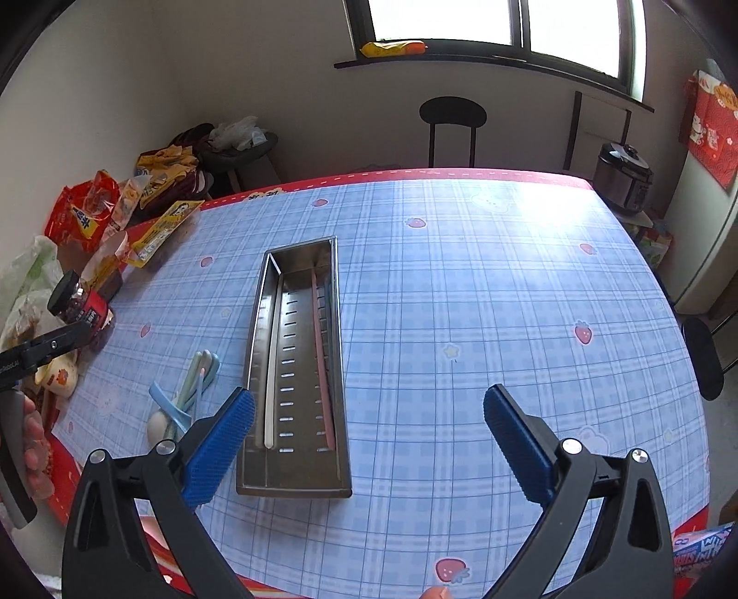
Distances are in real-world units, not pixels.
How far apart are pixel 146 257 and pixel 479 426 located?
0.591 metres

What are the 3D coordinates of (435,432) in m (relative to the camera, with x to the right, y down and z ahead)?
(0.060, 0.111, 0.228)

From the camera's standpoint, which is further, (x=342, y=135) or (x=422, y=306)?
(x=342, y=135)

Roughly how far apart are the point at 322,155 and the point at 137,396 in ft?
3.938

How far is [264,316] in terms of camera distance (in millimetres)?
303

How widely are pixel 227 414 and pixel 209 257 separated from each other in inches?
17.25

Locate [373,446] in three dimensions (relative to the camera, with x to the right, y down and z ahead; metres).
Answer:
(0.006, 0.123, 0.229)

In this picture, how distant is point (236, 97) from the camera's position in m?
0.913

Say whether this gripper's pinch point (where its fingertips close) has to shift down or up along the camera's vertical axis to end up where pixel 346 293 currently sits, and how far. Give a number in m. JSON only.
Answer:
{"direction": "up", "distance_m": 0.052}

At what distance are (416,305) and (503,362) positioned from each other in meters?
0.115

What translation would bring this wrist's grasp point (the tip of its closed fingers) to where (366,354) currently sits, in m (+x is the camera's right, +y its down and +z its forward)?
(-0.002, 0.012, 0.158)

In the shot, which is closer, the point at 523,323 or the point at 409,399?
the point at 409,399

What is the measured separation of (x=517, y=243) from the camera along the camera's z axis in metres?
0.348

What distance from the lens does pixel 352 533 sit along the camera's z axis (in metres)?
0.182

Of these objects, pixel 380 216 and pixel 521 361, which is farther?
pixel 380 216

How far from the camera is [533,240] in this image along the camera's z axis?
349mm

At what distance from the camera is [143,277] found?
45.7cm

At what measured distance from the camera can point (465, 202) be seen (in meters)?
0.420

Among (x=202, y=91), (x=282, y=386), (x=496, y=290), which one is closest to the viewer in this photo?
(x=282, y=386)

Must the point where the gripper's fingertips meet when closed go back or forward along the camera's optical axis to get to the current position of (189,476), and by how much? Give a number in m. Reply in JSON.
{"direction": "back", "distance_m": 0.071}

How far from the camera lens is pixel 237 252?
1.421 ft

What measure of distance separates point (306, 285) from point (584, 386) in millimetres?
347

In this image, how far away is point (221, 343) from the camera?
324 mm

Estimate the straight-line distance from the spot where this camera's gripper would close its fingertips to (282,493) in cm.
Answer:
13.4

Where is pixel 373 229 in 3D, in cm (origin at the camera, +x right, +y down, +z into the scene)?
(0.9, -11.3, 40.7)

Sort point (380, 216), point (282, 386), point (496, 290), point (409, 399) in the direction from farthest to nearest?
point (380, 216) > point (496, 290) > point (282, 386) > point (409, 399)
